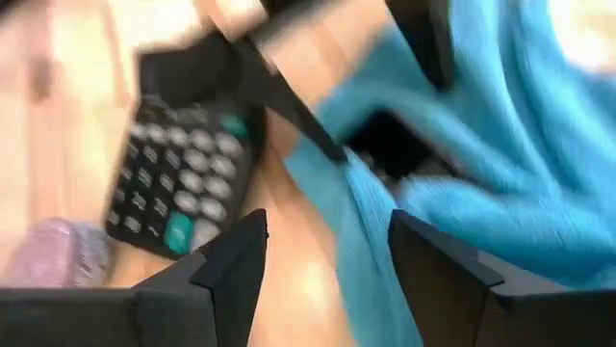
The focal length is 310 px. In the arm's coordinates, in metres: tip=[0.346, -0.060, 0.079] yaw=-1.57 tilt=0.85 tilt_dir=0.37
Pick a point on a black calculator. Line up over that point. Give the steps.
Black calculator: at (195, 141)
Where the gripper would land: (374, 256)
Gap right in the picture ≈ -0.108 m
Gap up in the picture ≈ 0.077 m
Picture right, in the arm's axes = (cos(yaw), sin(yaw)) = (cos(-1.57), sin(-1.57)) = (0.001, -1.000)
Picture up, in the arm's axes = (-sin(yaw), cos(yaw)) = (1.000, 0.001)
Move = gap right × picture right + gap up × picture up = -0.108 × (0.001, -1.000) + 0.077 × (1.000, 0.001) = (0.077, 0.108) m
Target = tip + move = (0.346, -0.060) + (0.077, 0.108) = (0.423, 0.048) m
Distance to move = √(0.077² + 0.108²) = 0.133 m
Lined up already (within 0.02 m)? 0.133 ≥ 0.02, so no
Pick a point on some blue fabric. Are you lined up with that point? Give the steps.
Blue fabric: at (523, 121)
Where the gripper would land: (374, 256)
Gap right in the picture ≈ 0.088 m
Gap up in the picture ≈ 0.071 m
Picture right, in the arm's axes = (cos(yaw), sin(yaw)) = (cos(-1.57), sin(-1.57)) = (0.001, -1.000)
Picture up, in the arm's axes = (-sin(yaw), cos(yaw)) = (1.000, 0.001)
Move = gap right × picture right + gap up × picture up = 0.088 × (0.001, -1.000) + 0.071 × (1.000, 0.001) = (0.071, -0.088) m
Target = tip + move = (0.346, -0.060) + (0.071, -0.088) = (0.417, -0.148) m
Distance to move = √(0.071² + (-0.088)²) = 0.113 m
Lined up (within 0.02 m)? 0.113 ≥ 0.02, so no
